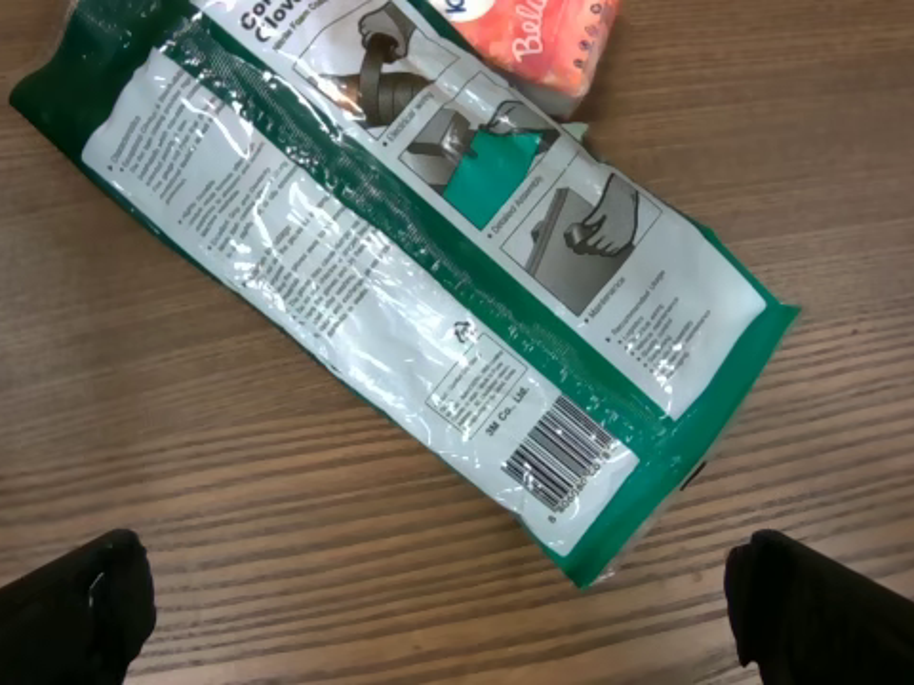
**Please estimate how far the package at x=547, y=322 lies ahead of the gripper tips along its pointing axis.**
Along where the gripper points, the separation between its tips and the package at x=547, y=322 is 135 millimeters.

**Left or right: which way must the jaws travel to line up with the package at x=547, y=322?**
Compared with the jaws, the package at x=547, y=322 is off to the right.

